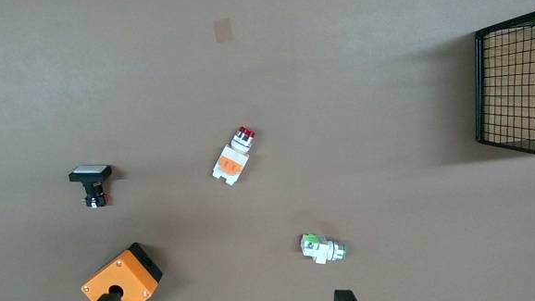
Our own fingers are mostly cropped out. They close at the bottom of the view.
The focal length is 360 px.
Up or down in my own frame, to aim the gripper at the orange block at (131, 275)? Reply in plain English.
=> In the end effector's frame, the vertical direction toward the orange block at (131, 275) is down.
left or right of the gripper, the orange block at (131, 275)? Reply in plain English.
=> Horizontally, the orange block at (131, 275) is offset from the gripper to the left.
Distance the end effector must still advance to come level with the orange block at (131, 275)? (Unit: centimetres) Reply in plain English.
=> The forward distance from the fingertips along the tool axis to the orange block at (131, 275) is 32.9 cm.
